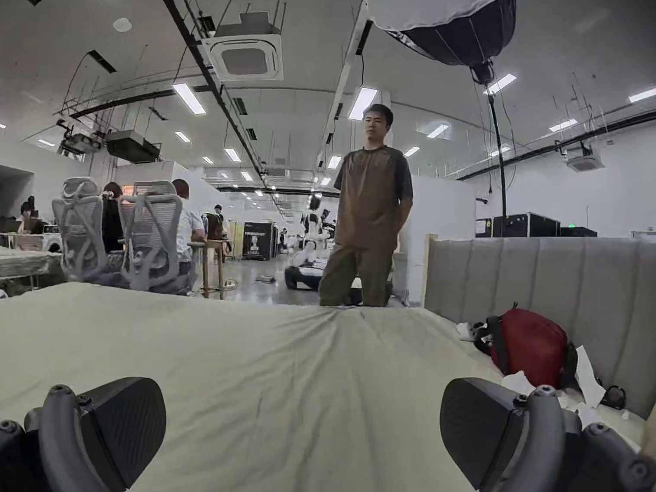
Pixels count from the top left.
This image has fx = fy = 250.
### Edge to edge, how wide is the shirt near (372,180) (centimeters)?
43.0 centimeters

